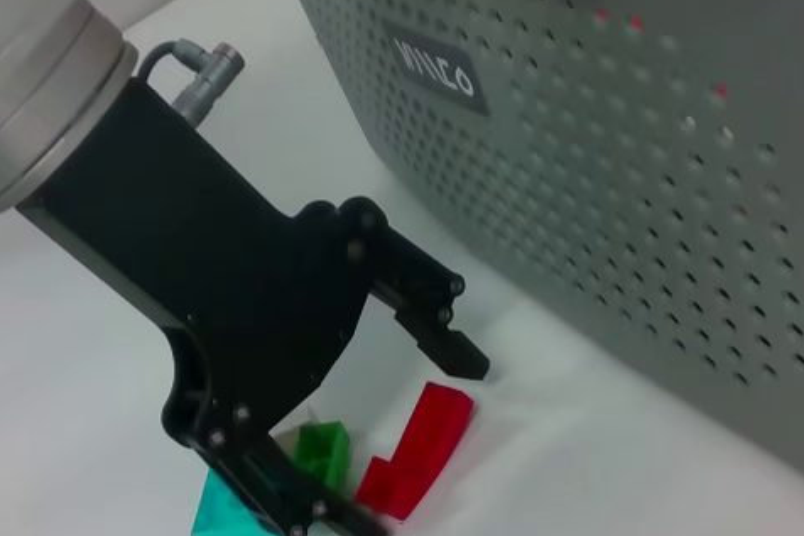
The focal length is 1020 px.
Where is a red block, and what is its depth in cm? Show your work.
Location: (394, 486)
Endpoints: (375, 509), (461, 392)
Size in pixels = √((461 - 375)² + (509 - 392)²) = 145 px
True size ≈ 4.8 cm
Distance from the camera = focal length × true size / size in pixels = 1020 × 4.8 / 145 = 33.8 cm
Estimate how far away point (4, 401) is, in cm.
46.5
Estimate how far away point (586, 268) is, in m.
0.300
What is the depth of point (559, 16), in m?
0.224
